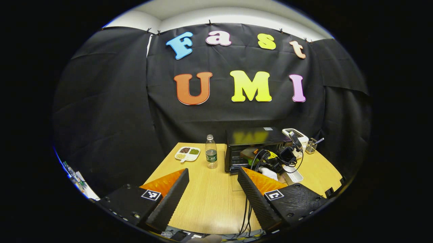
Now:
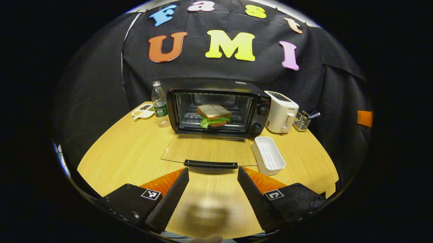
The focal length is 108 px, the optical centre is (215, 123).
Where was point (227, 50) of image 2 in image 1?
[249, 92]
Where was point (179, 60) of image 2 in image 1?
[207, 103]
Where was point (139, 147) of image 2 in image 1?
[202, 187]
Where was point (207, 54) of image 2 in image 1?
[233, 99]
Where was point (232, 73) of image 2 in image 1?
[254, 115]
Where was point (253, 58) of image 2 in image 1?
[270, 99]
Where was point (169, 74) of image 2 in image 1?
[200, 118]
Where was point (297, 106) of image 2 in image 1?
[307, 139]
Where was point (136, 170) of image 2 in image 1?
[208, 205]
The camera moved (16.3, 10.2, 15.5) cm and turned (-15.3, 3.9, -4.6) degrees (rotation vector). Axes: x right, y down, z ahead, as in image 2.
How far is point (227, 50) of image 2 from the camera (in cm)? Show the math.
In image 1: (249, 92)
Lens distortion: too large to triangulate
Estimated depth: about 55.5 cm
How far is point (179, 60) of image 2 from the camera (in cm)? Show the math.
In image 1: (207, 103)
Lens distortion: too large to triangulate
Estimated depth: about 57.9 cm
